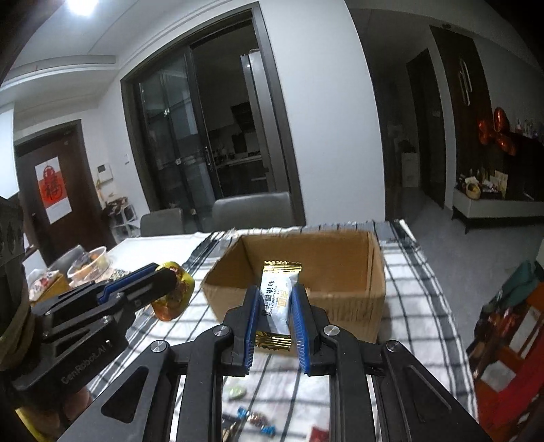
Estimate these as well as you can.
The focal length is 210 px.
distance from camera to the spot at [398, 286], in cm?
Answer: Approximately 37.1 centimeters.
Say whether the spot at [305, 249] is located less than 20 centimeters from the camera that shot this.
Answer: No.
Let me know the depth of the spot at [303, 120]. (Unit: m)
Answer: Approximately 1.210 meters.
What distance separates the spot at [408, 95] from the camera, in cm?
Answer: Approximately 227.2 centimeters.
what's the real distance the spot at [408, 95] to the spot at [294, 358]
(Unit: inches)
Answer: Approximately 147.1 inches.
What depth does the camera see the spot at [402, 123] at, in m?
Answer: Approximately 2.664 meters.
